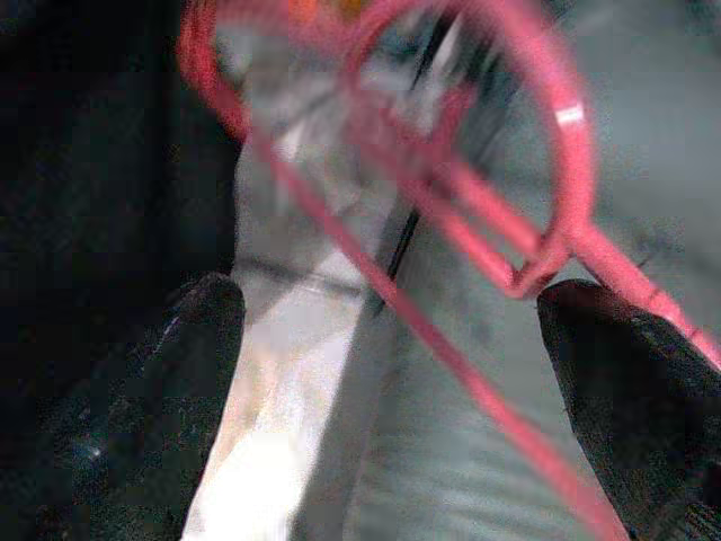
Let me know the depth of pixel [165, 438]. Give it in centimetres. Close to 6.6 centimetres.
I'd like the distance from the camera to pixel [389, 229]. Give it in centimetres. Approximately 92.6 centimetres.
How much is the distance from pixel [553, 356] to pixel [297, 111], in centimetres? approx 94.4 centimetres
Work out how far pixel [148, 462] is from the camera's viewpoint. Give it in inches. It's roughly 2.4 inches from the lens.
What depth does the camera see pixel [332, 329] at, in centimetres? 81.0 centimetres.
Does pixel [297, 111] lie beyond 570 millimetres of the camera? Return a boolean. true
